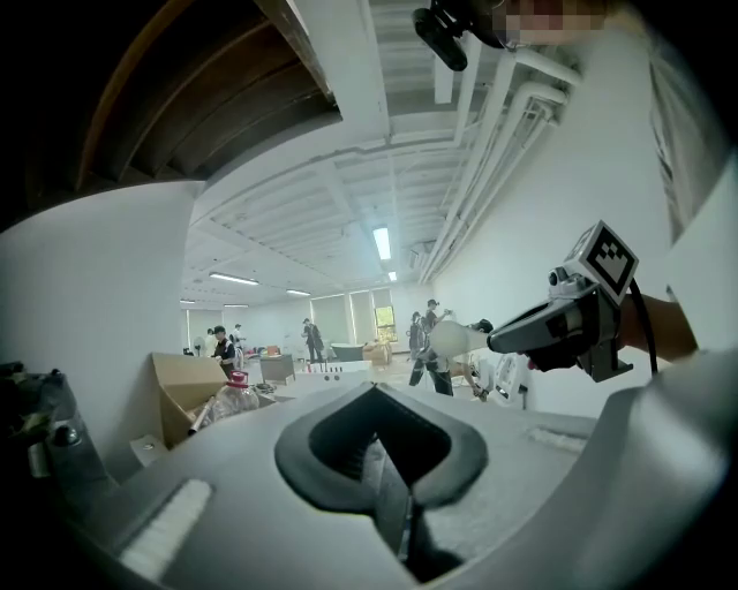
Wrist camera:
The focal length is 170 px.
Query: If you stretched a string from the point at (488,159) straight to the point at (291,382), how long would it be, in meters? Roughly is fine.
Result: 5.00 m
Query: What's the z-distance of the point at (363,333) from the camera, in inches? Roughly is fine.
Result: 181 in
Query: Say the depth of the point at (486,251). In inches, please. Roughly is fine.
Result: 77 in
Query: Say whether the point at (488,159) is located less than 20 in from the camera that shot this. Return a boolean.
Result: false
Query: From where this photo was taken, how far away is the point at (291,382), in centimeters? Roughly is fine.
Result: 374 cm
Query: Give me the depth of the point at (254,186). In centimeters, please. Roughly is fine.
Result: 112 cm
